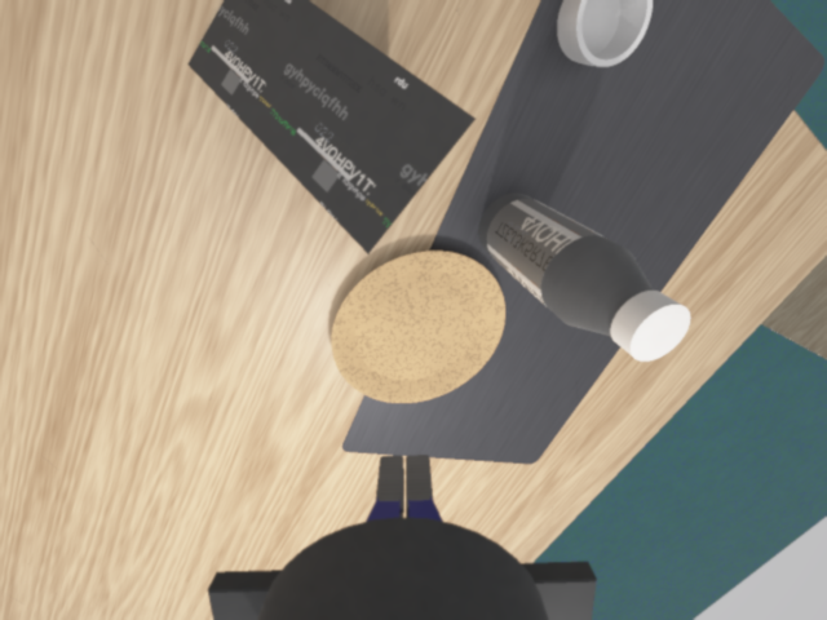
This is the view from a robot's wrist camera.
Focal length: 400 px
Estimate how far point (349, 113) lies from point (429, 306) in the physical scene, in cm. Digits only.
18
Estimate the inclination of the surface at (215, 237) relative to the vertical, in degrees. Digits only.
90
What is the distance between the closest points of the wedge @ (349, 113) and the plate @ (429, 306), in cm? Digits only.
6
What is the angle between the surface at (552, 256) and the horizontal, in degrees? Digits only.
89
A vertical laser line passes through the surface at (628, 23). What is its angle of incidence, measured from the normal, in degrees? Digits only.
84
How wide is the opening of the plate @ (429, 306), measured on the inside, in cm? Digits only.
13
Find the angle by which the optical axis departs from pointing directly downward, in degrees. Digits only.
35
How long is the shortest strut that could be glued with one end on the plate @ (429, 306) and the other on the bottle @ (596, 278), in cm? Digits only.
1
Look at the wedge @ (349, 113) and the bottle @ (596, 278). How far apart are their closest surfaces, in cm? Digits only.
10
